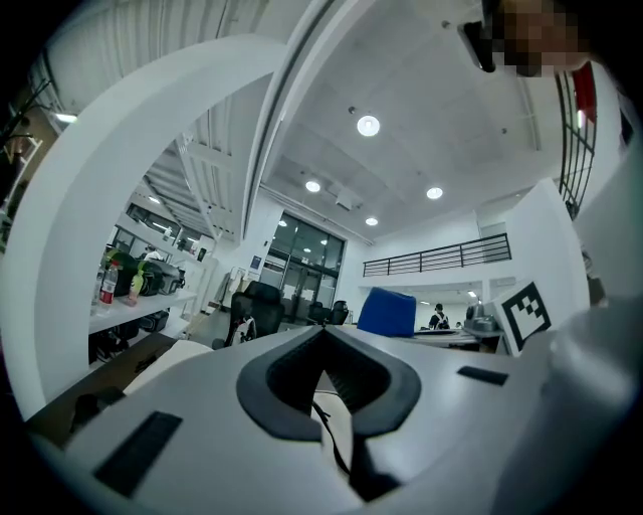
whether point (266,272) is farther from the viewer than point (211,247)
(yes/no) Yes.
Is point (429,222) in front of point (444,137), as seen from the camera? (yes/no) No.
What's the camera's distance to point (364,211)? No need to be exact. Roughly 6.8 meters from the viewpoint.
Measure how far point (429,222) and point (266,272) are from each other. No need to be exact. About 6.9 meters apart.
